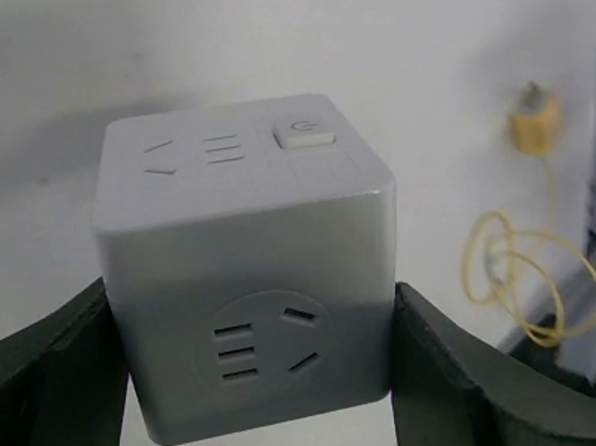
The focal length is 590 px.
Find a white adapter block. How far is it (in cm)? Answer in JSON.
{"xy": [244, 217], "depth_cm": 11.0}
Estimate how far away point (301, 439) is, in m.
0.37
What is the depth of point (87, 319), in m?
0.11
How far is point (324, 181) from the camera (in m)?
0.12
